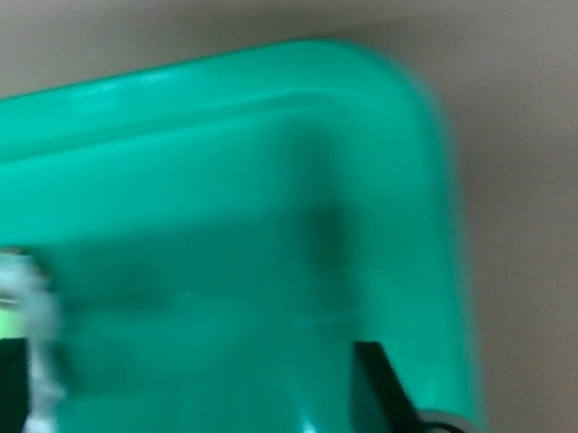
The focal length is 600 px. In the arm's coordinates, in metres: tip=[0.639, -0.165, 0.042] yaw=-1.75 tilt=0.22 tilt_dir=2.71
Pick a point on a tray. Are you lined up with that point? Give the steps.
Tray: pixel (240, 220)
Going straight down, the gripper lands at: (206, 267)
Gap right in the picture ≈ 0.012 m
Gap up in the picture ≈ 0.018 m
Picture right, in the arm's axes = (cos(yaw), sin(yaw)) = (cos(-1.75), sin(-1.75)) = (-0.178, -0.984)
Picture up, in the arm's axes = (-sin(yaw), cos(yaw)) = (0.984, -0.178)
Move = gap right * picture right + gap up * picture up = 0.012 * (-0.178, -0.984) + 0.018 * (0.984, -0.178) = (0.016, -0.015) m
Goal = tip + move = (0.639, -0.165) + (0.016, -0.015) = (0.655, -0.180) m
Distance to move = sqrt(0.016^2 + (-0.015)^2) = 0.022 m
Lined up (within 0.02 m)? 0.022 >= 0.02, so no
